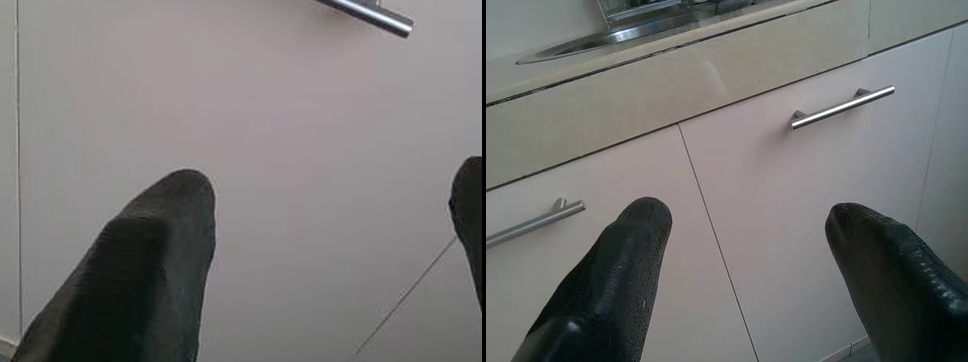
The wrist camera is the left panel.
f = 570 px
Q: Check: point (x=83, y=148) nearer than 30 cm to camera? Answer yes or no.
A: No.
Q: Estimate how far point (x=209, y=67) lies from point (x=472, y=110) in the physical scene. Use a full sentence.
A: The estimated distance from point (x=209, y=67) to point (x=472, y=110) is 19.1 cm.
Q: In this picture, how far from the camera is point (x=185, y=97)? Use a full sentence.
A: By my estimate, point (x=185, y=97) is 44.2 cm from the camera.
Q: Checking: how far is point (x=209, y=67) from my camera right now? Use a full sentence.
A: The range from the camera to point (x=209, y=67) is 41.4 cm.
